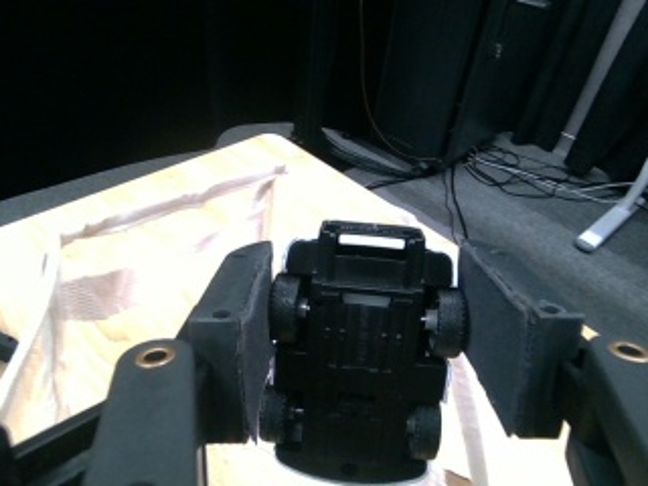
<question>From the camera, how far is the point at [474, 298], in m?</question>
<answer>about 0.09 m</answer>
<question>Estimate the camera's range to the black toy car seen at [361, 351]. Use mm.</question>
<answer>about 93 mm</answer>
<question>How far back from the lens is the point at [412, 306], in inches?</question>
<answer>about 4 in</answer>
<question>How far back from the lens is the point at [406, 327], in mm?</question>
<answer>about 91 mm</answer>
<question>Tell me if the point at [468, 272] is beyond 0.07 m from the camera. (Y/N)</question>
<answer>Y</answer>
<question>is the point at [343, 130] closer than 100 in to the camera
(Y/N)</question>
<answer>Y</answer>
